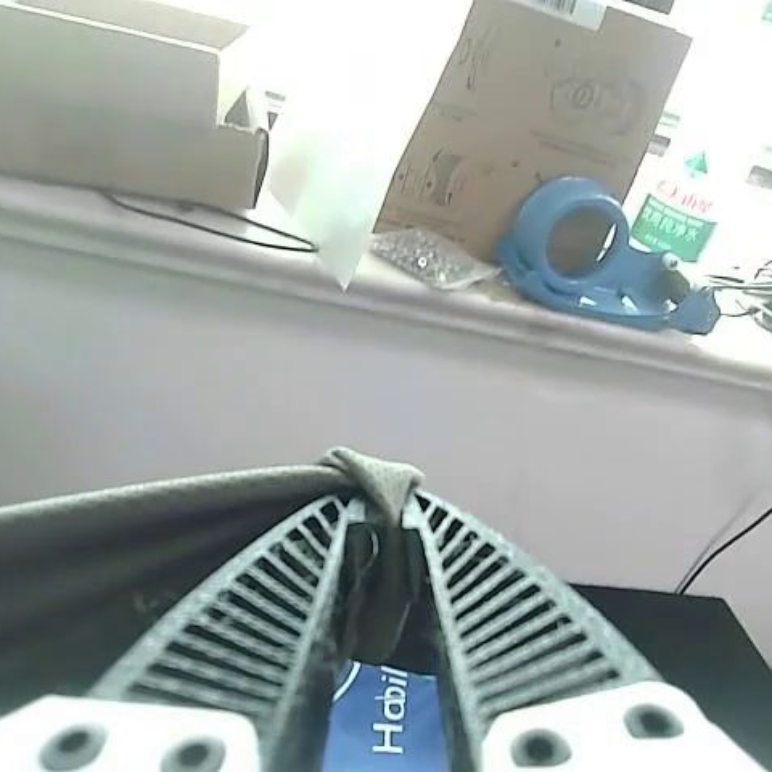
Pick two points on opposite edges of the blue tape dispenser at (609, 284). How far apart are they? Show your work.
True size: about 13.0 cm
Opposite edges: (522, 202), (657, 329)
Size in the image = sqrt((657 - 522)^2 + (329 - 202)^2) = 185 px
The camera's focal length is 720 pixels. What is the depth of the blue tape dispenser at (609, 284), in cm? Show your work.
Distance from the camera = focal length * true size / size in the image = 720 * 13.0 / 185 = 50.6 cm
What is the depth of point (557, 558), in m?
0.635
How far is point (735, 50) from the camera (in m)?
0.525
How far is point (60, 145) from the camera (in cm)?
43.7
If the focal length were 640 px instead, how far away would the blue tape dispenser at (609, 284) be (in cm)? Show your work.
Distance from the camera = focal length * true size / size in the image = 640 * 13.0 / 185 = 45.0 cm
